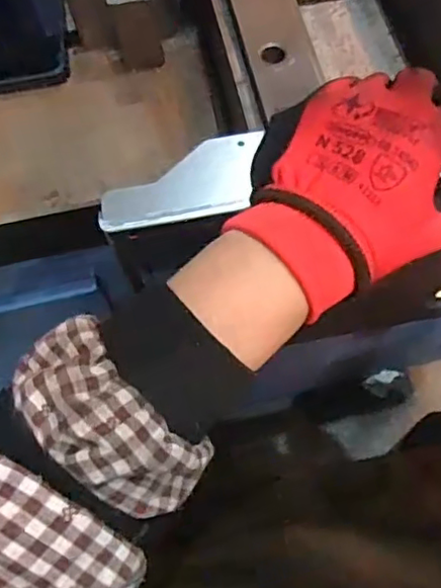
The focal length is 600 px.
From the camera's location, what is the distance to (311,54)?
0.336 m

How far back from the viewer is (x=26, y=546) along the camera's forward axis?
20.5 cm

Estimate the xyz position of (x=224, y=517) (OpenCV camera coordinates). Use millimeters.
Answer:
(4, 201, 558)

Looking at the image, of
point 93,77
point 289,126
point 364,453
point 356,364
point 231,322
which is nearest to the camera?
point 231,322

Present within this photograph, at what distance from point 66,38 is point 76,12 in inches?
1.11

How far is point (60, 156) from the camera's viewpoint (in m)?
0.417

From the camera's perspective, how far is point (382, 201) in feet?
0.805

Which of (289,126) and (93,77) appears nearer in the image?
(289,126)

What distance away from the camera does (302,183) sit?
0.843 ft

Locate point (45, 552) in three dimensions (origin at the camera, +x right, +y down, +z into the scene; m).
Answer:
(-0.057, 0.084, 0.208)

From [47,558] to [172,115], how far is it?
304 mm

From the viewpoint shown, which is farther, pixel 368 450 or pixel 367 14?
pixel 368 450

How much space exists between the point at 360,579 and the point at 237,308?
0.337 metres

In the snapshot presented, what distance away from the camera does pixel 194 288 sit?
0.793 ft

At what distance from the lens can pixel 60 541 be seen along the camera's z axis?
21.0 centimetres

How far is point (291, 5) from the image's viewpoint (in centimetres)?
35.1

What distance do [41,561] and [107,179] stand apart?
25.6cm

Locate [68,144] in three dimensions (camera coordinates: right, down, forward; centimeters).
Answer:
(-10.5, -10.4, 42.1)

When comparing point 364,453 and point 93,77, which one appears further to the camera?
point 364,453

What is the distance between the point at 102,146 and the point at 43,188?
0.161 ft

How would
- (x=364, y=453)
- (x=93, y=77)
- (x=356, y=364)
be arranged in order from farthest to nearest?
1. (x=364, y=453)
2. (x=356, y=364)
3. (x=93, y=77)

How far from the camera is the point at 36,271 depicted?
501 millimetres

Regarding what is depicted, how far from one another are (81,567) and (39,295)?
32.7 centimetres
